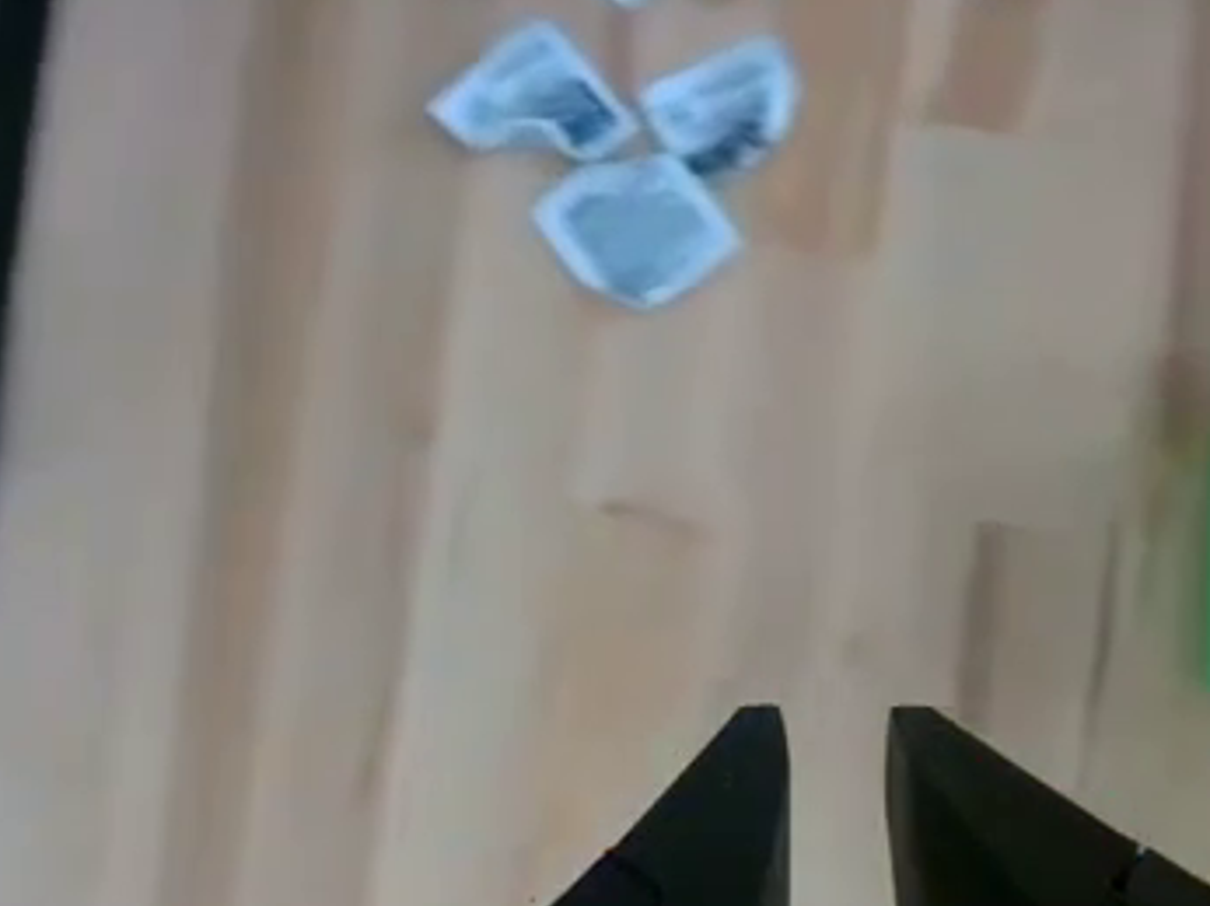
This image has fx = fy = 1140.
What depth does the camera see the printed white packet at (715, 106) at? 0.367 metres.
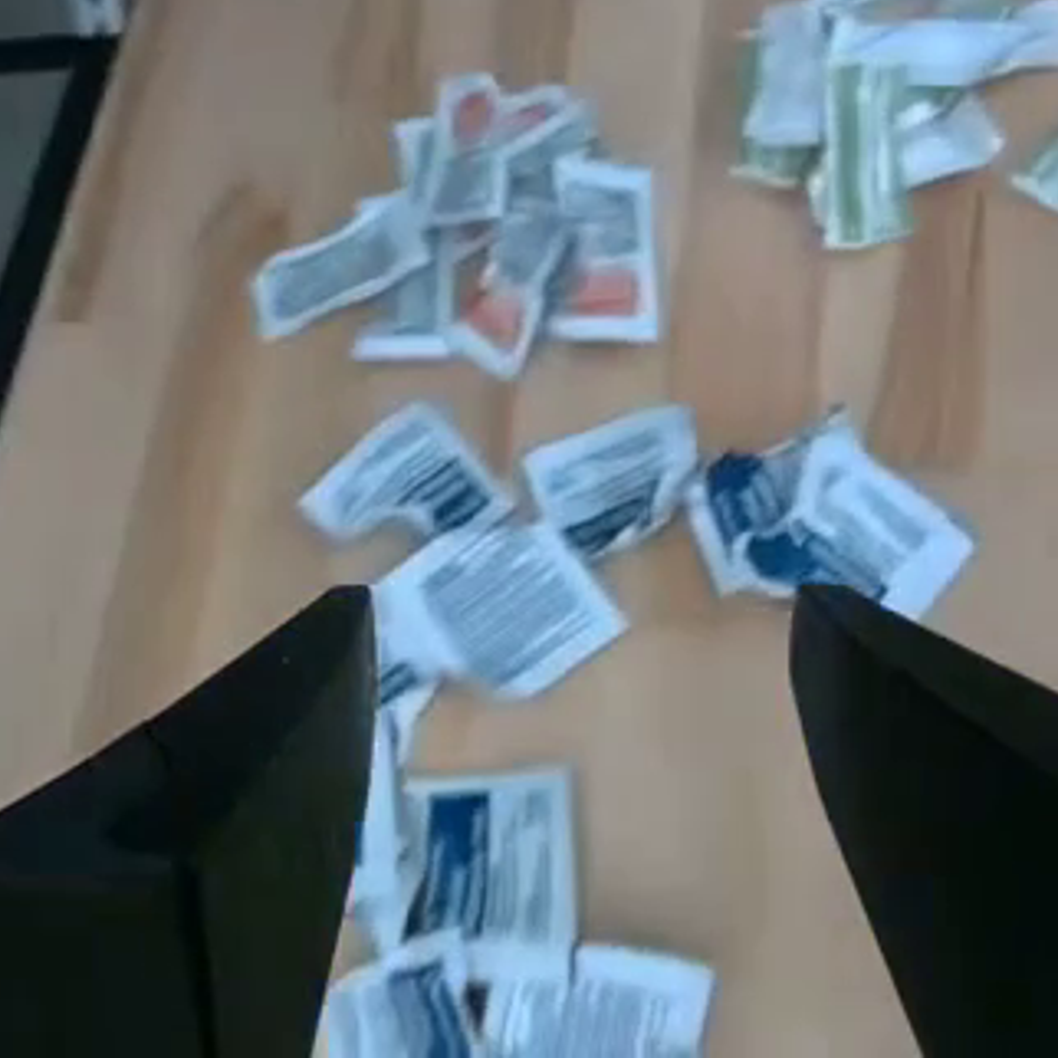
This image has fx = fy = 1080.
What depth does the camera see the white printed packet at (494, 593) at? 0.296 metres.
